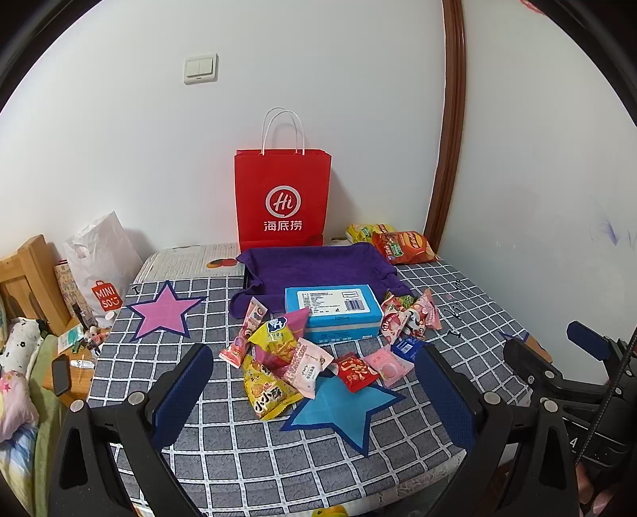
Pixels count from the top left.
0.8 meters — is the red bag seen at (283, 199) closer than that to the camera?
Answer: Yes.
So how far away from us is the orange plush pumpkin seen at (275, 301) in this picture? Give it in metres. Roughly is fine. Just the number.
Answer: Orange plush pumpkin not found.
I'd like to know which is nearer the camera: the pink packet seen at (388, 365) or the spot at (269, 84).
Answer: pink packet seen at (388, 365)
